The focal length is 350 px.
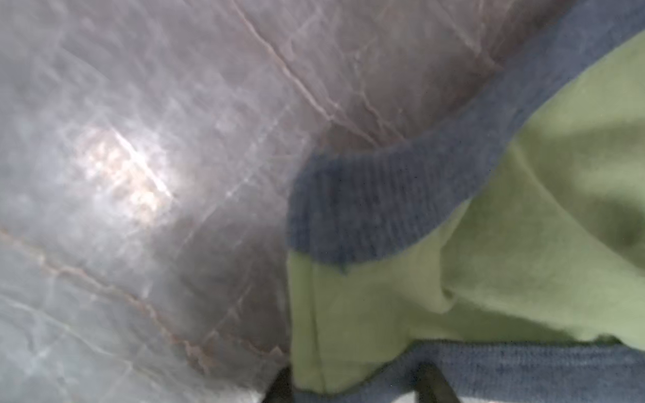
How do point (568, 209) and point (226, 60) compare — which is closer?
point (226, 60)

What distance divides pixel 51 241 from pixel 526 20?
113 mm

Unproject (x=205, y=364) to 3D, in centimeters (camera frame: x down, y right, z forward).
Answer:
(3.8, -2.8, 9.1)

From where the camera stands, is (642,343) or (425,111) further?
(642,343)

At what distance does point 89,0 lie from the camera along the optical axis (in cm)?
6.5

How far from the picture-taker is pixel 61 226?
7.6 cm

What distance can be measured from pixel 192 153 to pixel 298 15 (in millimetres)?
34

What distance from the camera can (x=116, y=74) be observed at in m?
0.069

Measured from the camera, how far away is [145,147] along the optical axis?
0.074 meters

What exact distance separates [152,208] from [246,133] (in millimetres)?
25

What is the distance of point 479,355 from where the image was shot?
0.098 metres

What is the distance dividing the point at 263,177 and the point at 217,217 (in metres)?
0.013

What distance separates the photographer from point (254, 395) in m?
0.096

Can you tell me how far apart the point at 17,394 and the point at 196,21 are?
0.086 m

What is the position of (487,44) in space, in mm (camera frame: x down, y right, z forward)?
(-34, 39, 77)

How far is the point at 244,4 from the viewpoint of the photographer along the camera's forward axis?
0.068 m

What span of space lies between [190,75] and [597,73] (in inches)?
3.81

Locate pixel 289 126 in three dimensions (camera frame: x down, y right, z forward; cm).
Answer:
(-1.5, -0.7, 7.6)

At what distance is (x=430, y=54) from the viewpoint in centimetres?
7.6

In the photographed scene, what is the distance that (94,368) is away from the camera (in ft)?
0.284

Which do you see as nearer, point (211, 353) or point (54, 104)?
point (54, 104)
